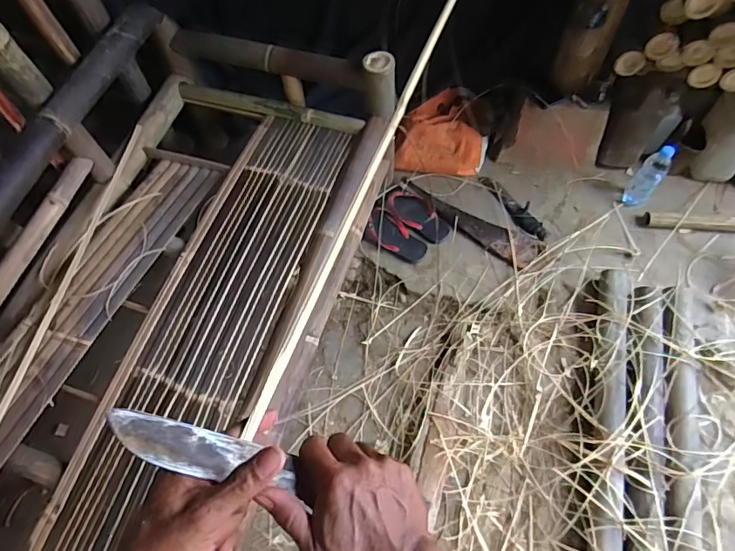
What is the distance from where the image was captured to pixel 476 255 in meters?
1.411

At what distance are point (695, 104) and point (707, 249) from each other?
0.411 m

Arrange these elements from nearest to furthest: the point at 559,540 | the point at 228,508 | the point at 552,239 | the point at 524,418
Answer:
1. the point at 228,508
2. the point at 559,540
3. the point at 524,418
4. the point at 552,239

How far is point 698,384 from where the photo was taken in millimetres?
1204

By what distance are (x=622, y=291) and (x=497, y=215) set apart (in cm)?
39.3

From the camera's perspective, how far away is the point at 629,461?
3.612ft

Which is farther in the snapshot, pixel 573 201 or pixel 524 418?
pixel 573 201

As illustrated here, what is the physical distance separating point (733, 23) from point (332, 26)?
41.03 inches

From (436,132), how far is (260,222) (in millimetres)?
636

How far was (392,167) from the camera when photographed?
1.474 m

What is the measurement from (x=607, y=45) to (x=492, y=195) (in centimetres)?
47.4

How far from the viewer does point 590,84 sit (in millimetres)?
1317

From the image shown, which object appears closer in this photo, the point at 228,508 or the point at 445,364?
the point at 228,508

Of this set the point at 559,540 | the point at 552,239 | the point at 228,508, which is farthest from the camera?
the point at 552,239

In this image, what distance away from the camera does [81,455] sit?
0.975m

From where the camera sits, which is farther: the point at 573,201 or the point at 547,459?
the point at 573,201

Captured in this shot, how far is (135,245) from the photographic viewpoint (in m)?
1.148

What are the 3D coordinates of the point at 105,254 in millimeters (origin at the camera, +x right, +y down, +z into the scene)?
(-602, -49, 1138)

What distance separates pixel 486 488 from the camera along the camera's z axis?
1.171 m

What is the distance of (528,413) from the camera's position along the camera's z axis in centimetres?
123.7

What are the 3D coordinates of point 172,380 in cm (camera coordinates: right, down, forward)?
(-40.2, 21.6, 101.9)

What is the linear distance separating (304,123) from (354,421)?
0.782 m

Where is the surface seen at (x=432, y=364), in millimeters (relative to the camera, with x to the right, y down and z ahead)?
(167, 231, 1281)
